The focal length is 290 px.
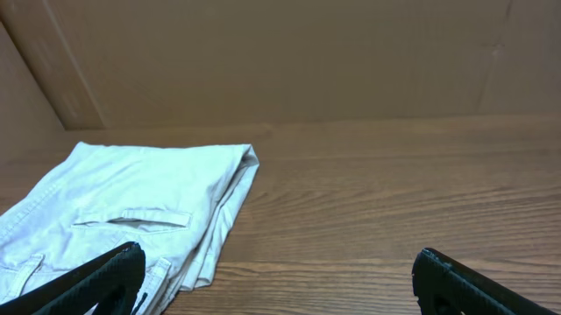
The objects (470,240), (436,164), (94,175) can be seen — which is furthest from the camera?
(436,164)

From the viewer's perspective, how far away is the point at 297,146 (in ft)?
1.709

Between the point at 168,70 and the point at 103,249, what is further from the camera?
the point at 168,70

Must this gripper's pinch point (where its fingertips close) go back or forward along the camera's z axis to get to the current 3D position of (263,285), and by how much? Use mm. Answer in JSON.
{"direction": "forward", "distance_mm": 181}

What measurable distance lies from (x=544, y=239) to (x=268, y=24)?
0.499m

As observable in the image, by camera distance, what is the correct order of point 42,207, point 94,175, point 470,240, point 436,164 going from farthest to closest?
point 436,164 → point 94,175 → point 42,207 → point 470,240

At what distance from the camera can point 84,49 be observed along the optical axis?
55.6 centimetres

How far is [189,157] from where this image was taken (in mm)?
405

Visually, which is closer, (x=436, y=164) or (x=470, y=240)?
(x=470, y=240)

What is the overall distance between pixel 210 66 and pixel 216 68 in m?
0.013

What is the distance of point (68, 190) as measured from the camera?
1.190 ft

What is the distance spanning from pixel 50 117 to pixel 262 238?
1.988 ft

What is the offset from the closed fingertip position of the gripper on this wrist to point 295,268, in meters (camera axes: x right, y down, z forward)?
(0.015, 0.079, 0.196)

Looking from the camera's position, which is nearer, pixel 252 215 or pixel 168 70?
pixel 252 215

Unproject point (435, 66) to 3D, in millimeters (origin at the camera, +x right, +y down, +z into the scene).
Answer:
(296, -177, 545)

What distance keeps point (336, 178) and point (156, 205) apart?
0.814 feet

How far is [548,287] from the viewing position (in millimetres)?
256

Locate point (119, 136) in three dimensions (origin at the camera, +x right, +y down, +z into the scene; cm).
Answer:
(-35.1, -4.6, 61.3)

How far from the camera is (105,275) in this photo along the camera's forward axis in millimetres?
74

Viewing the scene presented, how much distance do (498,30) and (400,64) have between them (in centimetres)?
17.4

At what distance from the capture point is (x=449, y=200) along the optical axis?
366 mm

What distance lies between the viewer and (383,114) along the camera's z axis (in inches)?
23.71

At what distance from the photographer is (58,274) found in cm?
26.1

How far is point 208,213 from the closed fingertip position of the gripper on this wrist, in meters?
0.238

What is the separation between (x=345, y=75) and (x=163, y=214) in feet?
1.392

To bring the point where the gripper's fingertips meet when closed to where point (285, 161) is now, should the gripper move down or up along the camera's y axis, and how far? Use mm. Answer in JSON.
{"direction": "up", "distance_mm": 28}

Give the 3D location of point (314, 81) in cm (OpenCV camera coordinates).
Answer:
(6.5, -15.4, 57.1)
